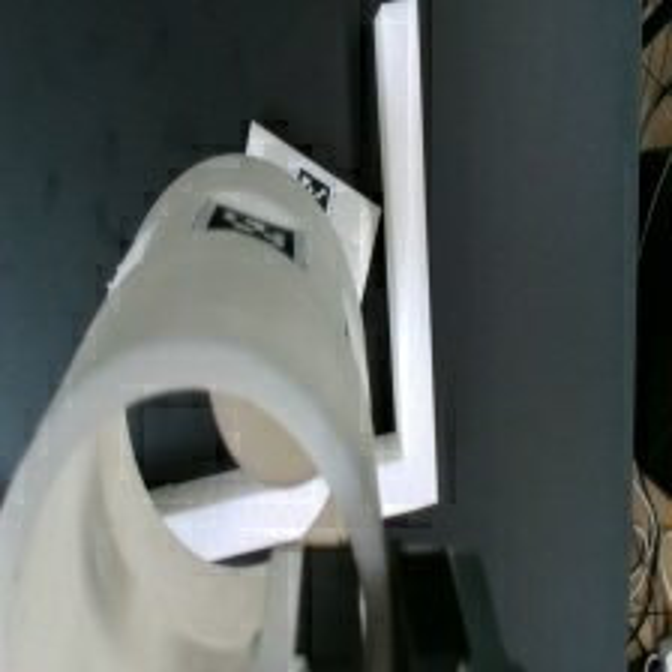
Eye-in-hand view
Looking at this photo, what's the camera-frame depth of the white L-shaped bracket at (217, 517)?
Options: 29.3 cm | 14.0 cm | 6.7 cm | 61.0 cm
29.3 cm
